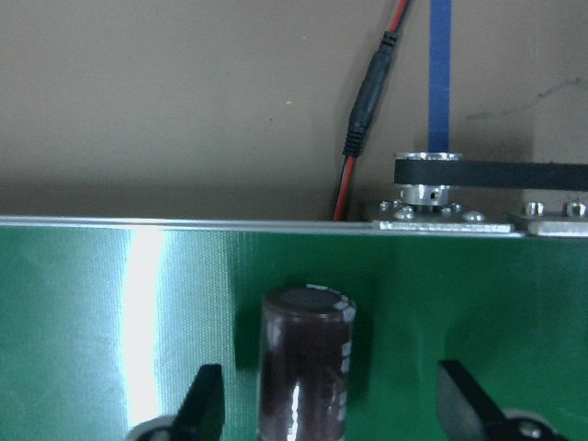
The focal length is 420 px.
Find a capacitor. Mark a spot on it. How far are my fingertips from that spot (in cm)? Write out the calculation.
Where the fingertips would meet: at (328, 377), depth ≈ 16.0 cm
Capacitor: at (307, 321), depth ≈ 13.0 cm
Ahead = object depth - fingertip depth = 13.0 - 16.0 = -3.0 cm
Right of the fingertips ≈ -0.8 cm
Down from the fingertips ≈ -2.8 cm
Straight-line distance = sqrt(ahead^2 + right^2 + down^2) = sqrt((-3.0)^2 + (-0.8)^2 + (-2.8)^2) = 4.2 cm
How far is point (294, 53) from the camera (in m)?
0.208
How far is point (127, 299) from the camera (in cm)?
16.1
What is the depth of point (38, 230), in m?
0.160
